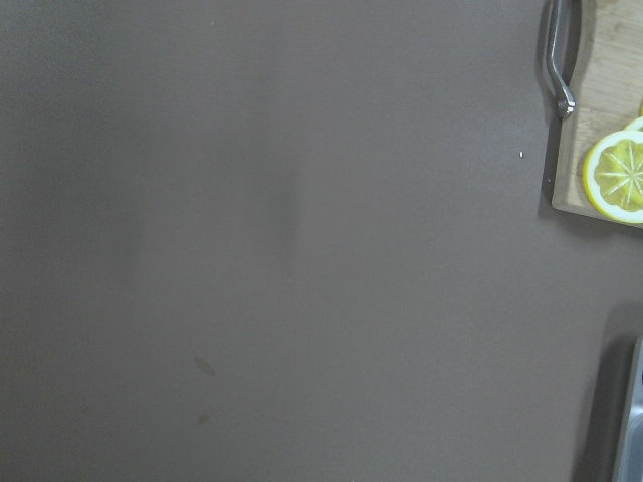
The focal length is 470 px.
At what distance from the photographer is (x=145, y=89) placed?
279 millimetres

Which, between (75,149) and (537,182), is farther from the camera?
(537,182)

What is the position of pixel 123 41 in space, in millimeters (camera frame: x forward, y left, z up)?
(280, 119, 122)

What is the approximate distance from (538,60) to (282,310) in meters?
0.235

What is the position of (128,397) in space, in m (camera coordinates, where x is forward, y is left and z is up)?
(0.265, 0.110, -0.087)

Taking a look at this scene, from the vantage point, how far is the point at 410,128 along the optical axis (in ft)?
0.972

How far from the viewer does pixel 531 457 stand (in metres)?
0.288

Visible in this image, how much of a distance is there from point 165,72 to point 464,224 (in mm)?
206

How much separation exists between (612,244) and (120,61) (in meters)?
0.331

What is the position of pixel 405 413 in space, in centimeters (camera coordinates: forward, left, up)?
(28.1, -5.0, -10.2)

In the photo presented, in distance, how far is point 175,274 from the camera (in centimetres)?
27.3

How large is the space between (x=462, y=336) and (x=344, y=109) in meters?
0.159

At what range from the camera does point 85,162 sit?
272 mm

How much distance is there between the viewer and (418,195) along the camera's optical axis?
29.3cm

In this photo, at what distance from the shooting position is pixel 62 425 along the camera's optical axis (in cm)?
25.9

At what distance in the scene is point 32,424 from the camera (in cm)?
25.8

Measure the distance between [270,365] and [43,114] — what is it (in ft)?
0.647

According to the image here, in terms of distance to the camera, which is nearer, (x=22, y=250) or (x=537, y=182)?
(x=22, y=250)

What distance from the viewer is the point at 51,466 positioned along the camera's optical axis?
0.257m

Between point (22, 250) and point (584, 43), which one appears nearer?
point (22, 250)

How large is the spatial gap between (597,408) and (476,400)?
80 mm
